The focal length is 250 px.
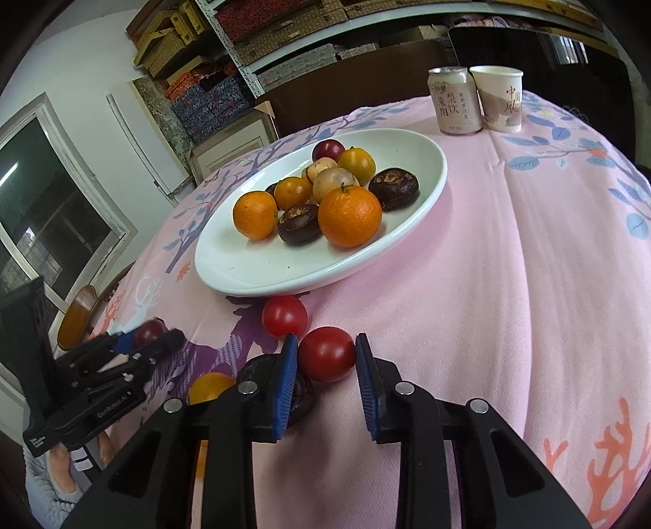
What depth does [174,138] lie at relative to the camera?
3.869 feet

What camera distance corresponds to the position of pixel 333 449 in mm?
104

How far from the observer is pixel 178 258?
1.113ft

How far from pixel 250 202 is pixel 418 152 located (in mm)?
166

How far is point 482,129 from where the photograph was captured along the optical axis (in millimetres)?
242

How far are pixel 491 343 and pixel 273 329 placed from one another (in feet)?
0.406

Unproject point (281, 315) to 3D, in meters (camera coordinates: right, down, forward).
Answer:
(-0.027, 0.023, 0.148)

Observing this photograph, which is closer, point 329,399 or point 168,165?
point 329,399

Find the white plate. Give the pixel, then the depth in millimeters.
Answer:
(252,276), 205 millimeters

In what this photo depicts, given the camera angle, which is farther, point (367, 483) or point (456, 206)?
point (456, 206)

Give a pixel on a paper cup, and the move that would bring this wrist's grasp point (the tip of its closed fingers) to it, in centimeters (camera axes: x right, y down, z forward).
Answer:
(499, 97), offset (20.3, -24.9, 5.4)

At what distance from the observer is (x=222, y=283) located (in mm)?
186

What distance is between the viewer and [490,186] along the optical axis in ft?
0.564

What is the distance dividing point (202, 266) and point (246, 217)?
60mm

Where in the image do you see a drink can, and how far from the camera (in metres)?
(454, 99), 0.217 metres

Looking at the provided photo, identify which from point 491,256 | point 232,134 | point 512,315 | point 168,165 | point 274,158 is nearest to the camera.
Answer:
point 512,315

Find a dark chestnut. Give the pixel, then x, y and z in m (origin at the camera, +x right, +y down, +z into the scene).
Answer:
(300, 390), at (-0.013, 0.057, 0.117)

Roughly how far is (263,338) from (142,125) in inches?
62.61

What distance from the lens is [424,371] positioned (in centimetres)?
11.3

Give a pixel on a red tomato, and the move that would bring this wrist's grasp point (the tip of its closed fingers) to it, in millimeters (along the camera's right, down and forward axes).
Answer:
[327,353], offset (-1, 0, -11)

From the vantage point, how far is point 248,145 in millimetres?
1097

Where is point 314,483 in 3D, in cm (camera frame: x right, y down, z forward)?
(-0.6, 10.3, 9.4)
